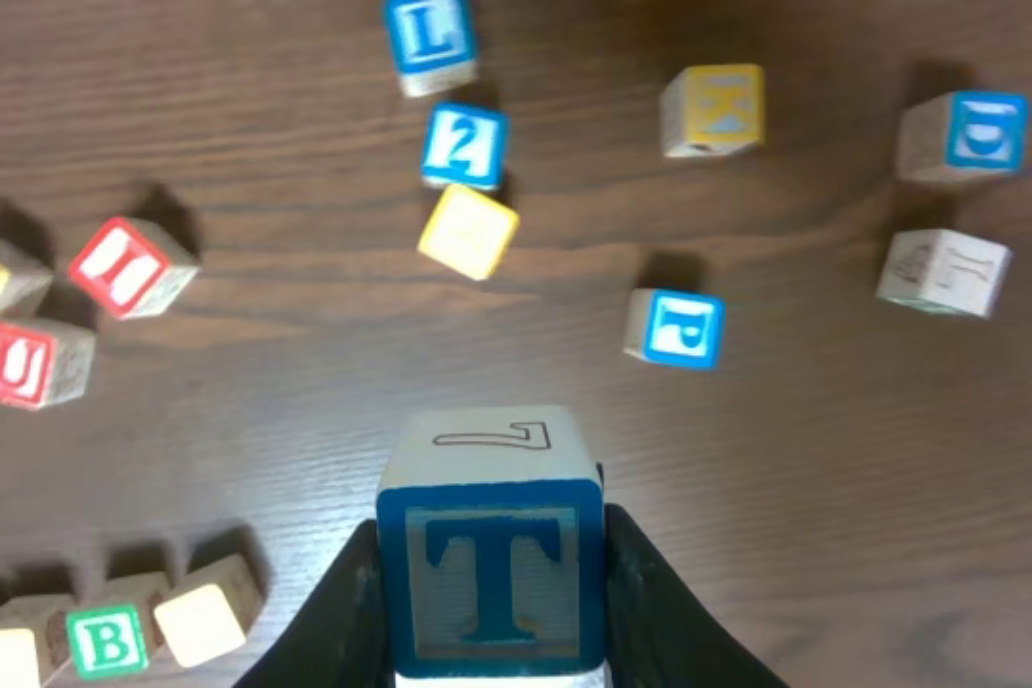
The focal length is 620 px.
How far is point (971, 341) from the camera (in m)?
0.292
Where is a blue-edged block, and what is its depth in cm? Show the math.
Location: (492, 495)
Edge pixels: (381, 544), (603, 539)
Apparent size = sqrt((603 - 381)**2 + (544 - 539)**2) = 222 px
Physical size ~ 2.9 cm
Depth = focal length * physical size / apparent size = 620 * 2.9 / 222 = 8.1 cm
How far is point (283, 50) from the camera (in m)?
0.272
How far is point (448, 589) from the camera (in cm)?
8.1
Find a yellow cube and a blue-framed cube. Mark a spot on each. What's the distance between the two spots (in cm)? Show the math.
Yellow cube: at (471, 228), depth ~ 25.0 cm
Blue-framed cube: at (675, 322), depth ~ 25.6 cm
Offset in the image plane ~ 9.2 cm
Depth offset = 25.6 - 25.0 = 0.6 cm
Straight-line distance = sqrt(offset in the image plane**2 + depth offset**2) = sqrt(9.2**2 + 0.6**2) = 9.2 cm
